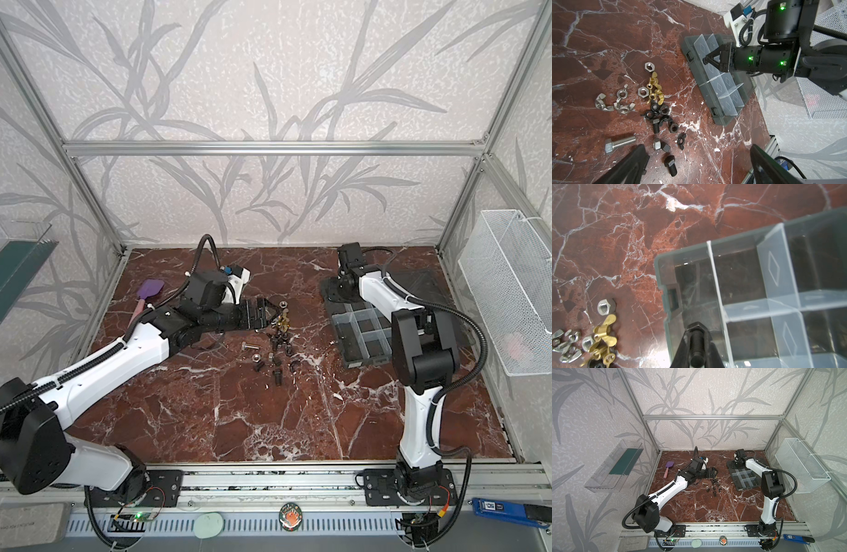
[INFO] the black hex-head steel screw at (696, 343)–point (781, 232) distance: 116 mm.
[INFO] point (592, 206) → point (679, 304) length: 245 mm.
[INFO] camera range to point (781, 232): 95 mm.
[INFO] estimated depth of point (799, 262): 139 mm.
[INFO] viewer distance to the black hex-head steel screw at (696, 343): 80 mm.
[INFO] point (677, 346) or point (592, 206) farther away: Point (592, 206).
[INFO] Euclidean distance point (799, 262) to point (747, 302): 85 mm.
